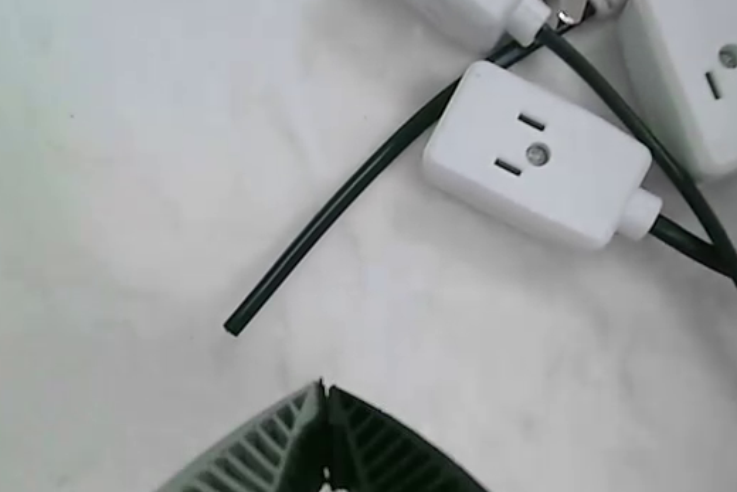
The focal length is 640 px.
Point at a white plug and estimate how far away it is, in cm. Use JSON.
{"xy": [523, 153], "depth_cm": 14.3}
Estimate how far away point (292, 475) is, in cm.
10.6
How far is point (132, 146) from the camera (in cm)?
16.7
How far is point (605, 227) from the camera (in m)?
0.14
